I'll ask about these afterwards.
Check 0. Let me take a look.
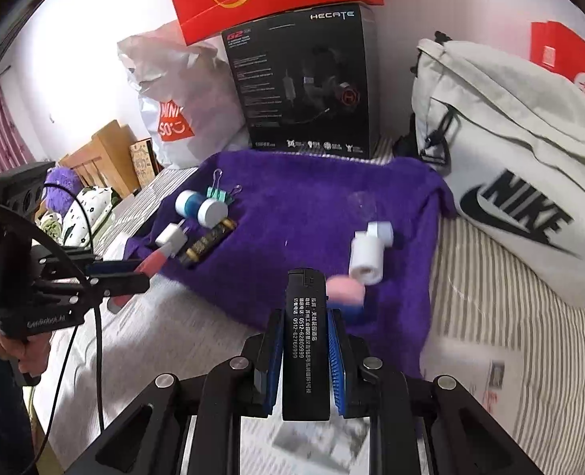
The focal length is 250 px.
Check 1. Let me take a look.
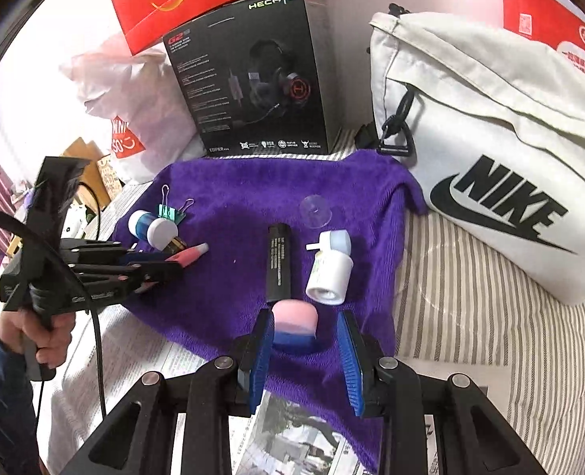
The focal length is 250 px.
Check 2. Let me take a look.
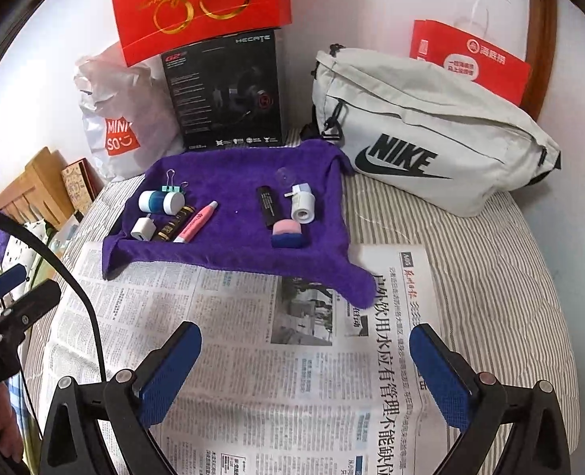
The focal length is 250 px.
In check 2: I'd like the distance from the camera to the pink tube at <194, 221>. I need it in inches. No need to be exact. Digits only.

13

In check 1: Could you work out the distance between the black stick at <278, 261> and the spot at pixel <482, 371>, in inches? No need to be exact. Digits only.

7

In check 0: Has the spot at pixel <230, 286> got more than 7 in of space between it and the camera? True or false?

True

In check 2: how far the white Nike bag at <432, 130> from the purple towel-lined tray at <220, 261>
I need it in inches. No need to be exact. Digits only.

12

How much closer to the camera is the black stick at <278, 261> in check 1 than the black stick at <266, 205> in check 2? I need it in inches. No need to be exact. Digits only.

5

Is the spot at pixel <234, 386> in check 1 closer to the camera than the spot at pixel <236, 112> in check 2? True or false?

True

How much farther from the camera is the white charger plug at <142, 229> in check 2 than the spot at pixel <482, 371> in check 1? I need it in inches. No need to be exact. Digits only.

7

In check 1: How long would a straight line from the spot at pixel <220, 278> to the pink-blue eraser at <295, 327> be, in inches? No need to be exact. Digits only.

4

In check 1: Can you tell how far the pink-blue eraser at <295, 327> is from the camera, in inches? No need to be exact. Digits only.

6

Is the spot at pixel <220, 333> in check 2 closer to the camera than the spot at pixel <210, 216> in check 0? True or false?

True

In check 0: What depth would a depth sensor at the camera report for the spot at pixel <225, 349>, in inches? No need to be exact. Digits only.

8

